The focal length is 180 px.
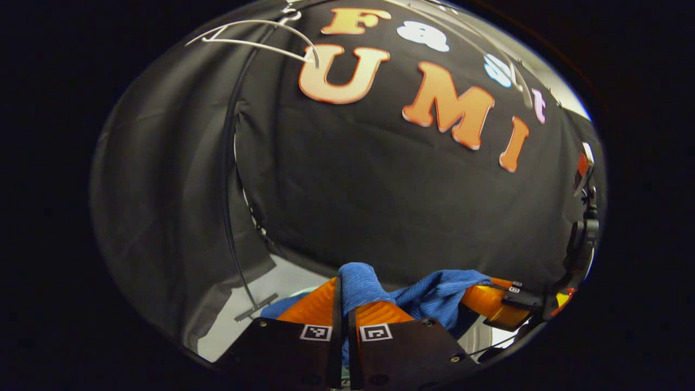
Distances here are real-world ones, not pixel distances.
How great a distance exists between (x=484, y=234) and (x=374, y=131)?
2.506 ft

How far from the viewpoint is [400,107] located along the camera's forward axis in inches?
21.38

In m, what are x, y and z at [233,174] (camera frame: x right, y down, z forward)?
(-0.537, -0.130, 0.694)

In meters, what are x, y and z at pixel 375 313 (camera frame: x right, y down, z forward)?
(0.017, 0.077, 0.081)

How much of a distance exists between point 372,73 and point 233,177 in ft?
2.588

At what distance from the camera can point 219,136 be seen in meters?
0.549

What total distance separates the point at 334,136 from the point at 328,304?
0.629 meters

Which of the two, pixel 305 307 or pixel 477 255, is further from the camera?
pixel 477 255

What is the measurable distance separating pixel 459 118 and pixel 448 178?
11.68 inches

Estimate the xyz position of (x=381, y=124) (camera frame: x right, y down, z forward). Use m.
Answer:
(0.131, -0.310, 0.583)

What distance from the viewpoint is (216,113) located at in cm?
48.6

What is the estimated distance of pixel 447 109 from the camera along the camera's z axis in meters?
0.515

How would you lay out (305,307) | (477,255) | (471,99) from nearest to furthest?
(305,307), (471,99), (477,255)

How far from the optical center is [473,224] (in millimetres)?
646

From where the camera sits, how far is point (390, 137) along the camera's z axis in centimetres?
59.7

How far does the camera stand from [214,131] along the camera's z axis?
51.3 cm

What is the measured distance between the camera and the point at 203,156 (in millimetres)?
509

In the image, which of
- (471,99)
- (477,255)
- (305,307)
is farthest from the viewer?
(477,255)

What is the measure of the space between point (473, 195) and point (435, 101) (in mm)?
473

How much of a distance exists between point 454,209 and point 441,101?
50.7cm

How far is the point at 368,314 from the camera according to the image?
8.0 cm

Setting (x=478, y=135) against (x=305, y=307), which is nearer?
(x=305, y=307)
